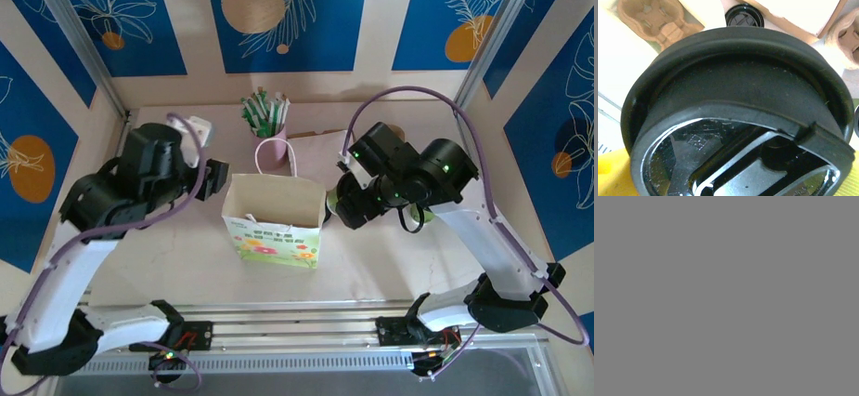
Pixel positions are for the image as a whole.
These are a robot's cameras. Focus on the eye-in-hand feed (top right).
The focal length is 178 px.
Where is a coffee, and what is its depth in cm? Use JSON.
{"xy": [737, 69], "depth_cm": 5.9}
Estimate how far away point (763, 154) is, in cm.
6.4
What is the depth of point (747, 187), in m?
0.071
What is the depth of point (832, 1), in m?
0.371
